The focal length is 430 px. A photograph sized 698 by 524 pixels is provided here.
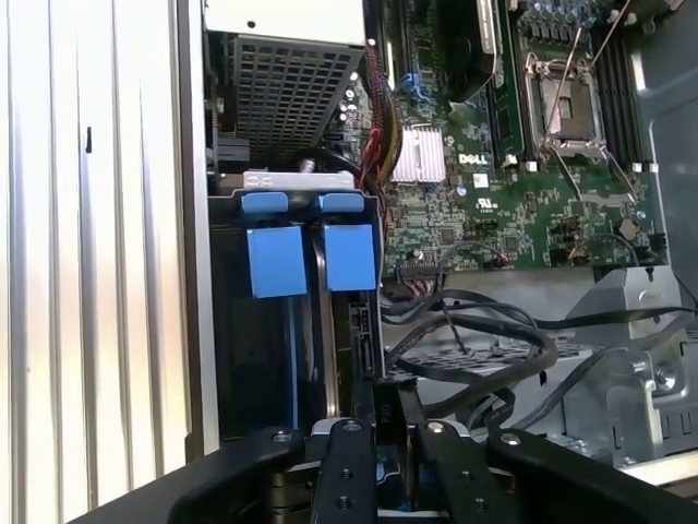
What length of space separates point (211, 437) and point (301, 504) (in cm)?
5.3

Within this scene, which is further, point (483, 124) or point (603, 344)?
point (483, 124)

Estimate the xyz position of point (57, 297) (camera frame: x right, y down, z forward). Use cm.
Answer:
(-18.6, 1.9, 27.4)

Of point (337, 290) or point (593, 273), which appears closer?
point (337, 290)

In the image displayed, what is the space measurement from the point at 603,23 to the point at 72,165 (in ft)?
1.546

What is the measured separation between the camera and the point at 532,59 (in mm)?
383

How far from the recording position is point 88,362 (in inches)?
10.80

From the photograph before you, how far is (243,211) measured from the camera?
16.1cm

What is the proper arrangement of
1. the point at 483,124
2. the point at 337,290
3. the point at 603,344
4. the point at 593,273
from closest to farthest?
1. the point at 337,290
2. the point at 603,344
3. the point at 483,124
4. the point at 593,273

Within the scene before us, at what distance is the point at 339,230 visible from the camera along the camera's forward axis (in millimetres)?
173

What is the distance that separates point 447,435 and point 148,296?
247mm

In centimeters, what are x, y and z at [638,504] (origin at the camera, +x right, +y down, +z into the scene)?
(5.2, 4.2, 7.7)

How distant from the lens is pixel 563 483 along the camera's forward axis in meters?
0.087

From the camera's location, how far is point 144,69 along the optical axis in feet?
1.022

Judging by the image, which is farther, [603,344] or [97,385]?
[603,344]

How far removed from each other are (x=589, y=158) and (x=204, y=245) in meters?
0.375

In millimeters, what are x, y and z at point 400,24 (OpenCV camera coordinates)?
(43, -197, 348)

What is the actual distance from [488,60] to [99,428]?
35.0 centimetres

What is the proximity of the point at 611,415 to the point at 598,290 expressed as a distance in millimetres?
107

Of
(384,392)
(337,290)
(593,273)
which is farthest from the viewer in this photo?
(593,273)

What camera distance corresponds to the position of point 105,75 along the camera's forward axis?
0.302 metres

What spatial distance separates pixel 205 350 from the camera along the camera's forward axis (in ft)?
0.462

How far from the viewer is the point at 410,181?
33.3 centimetres
